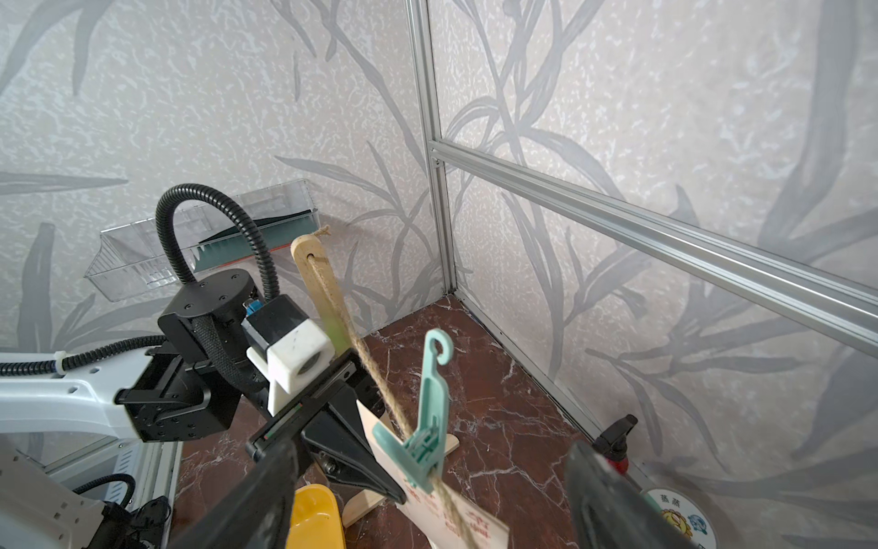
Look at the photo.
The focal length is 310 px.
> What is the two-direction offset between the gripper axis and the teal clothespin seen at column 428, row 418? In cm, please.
left by 0.1; down by 3.4
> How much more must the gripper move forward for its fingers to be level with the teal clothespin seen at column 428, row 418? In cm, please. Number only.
4.1
